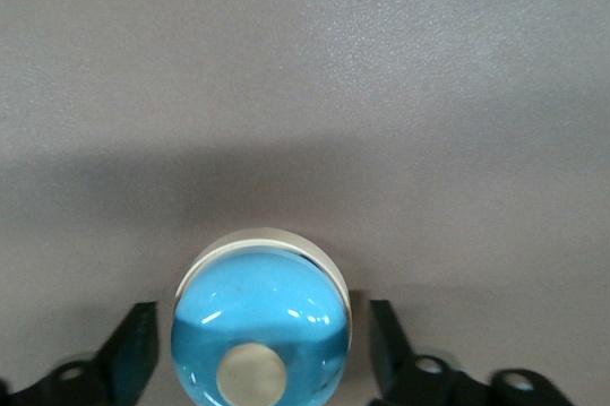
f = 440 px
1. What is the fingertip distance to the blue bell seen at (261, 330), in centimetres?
4.4
